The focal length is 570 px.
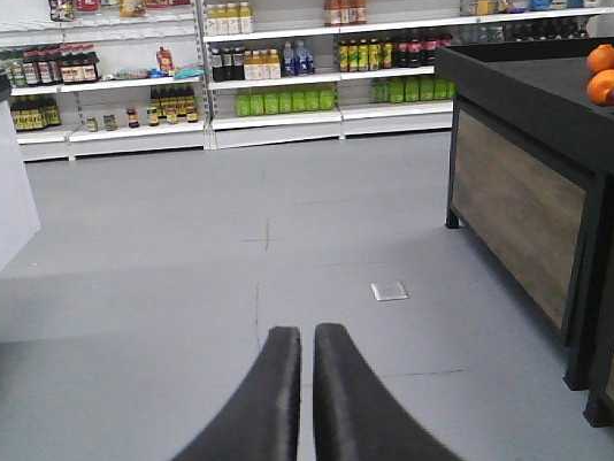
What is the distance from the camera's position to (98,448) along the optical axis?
1.401 metres

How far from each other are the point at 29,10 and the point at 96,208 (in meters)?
1.791

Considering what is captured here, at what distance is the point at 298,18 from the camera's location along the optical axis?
3967 millimetres

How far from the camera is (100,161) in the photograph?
3794mm

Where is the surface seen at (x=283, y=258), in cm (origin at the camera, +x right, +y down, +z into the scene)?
(-9.6, 11.3, 230.4)

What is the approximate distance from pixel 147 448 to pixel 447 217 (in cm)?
157.3

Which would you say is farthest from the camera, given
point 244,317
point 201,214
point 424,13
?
point 424,13

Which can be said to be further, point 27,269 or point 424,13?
point 424,13

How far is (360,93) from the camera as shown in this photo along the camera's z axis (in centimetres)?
414.5

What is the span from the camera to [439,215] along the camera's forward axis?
2596mm

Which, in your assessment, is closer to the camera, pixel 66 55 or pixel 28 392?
pixel 28 392

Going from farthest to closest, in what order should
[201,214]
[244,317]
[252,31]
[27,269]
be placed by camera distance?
[252,31], [201,214], [27,269], [244,317]

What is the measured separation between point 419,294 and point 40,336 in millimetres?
1269

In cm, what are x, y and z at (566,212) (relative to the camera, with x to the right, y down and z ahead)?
(64.4, -4.6, 143.0)

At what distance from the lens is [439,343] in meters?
1.712

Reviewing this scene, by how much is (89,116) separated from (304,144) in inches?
60.98

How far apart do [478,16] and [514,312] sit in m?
2.578

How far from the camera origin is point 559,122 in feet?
4.319

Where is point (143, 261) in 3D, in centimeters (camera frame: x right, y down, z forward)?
(-67.5, 12.8, 234.3)

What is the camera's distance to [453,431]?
4.521 feet

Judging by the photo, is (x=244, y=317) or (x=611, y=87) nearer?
(x=611, y=87)

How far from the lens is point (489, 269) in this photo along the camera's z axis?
2105 mm

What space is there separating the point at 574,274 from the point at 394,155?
215.4cm
